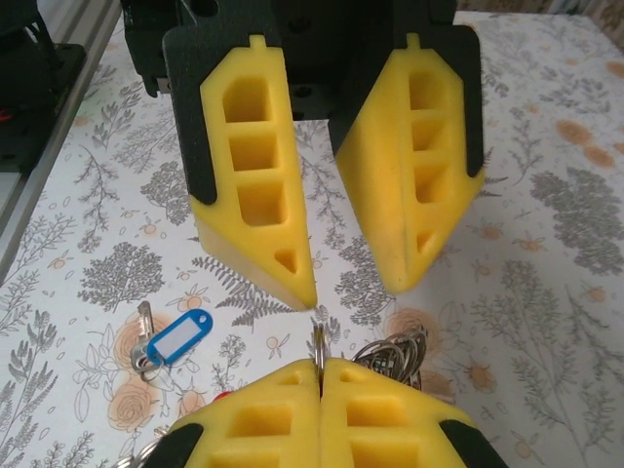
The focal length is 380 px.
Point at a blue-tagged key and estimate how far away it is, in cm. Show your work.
Position in the image: (168, 345)
Endpoints: (169, 325), (189, 348)
Size in pixels = sqrt((189 - 169)^2 + (348 - 325)^2) = 30 px
True size ≈ 2.2 cm
Depth = focal length * true size / size in pixels = 380 * 2.2 / 30 = 27.9 cm
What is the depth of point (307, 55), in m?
0.12
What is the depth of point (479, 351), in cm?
28.0
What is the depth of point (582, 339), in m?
0.29
